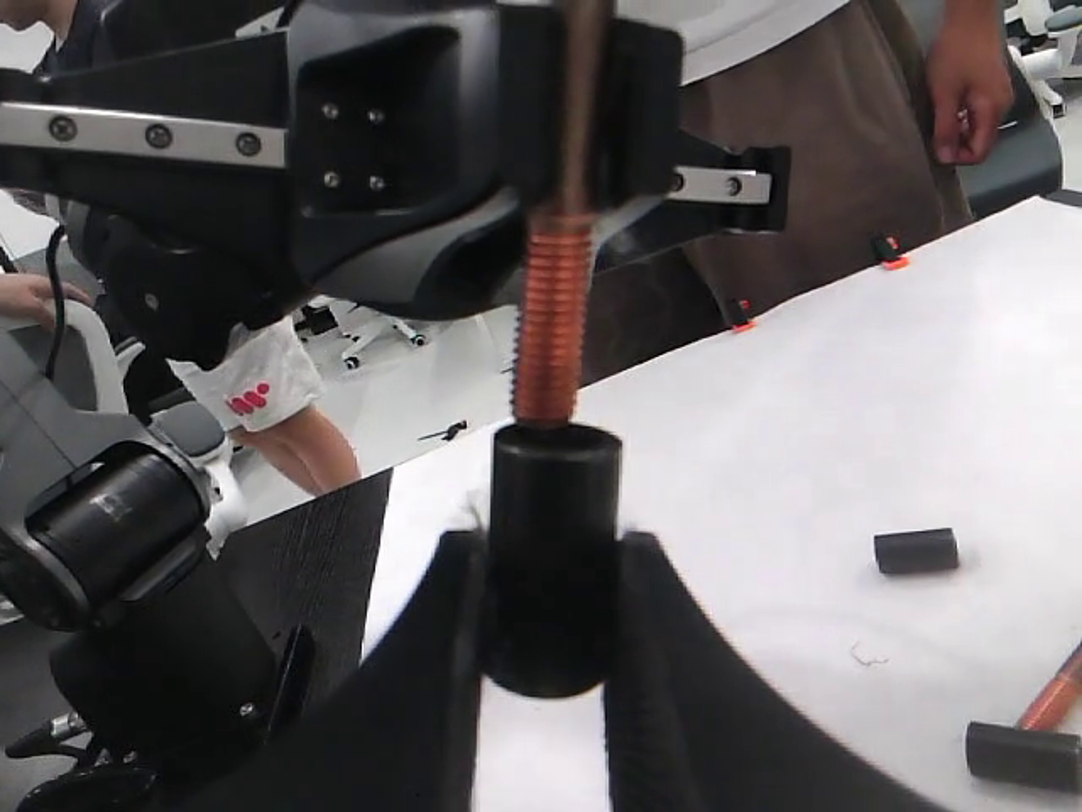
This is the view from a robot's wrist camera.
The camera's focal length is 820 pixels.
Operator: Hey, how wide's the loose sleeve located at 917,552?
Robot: 18 millimetres.
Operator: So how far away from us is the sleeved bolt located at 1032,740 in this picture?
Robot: 270 millimetres.
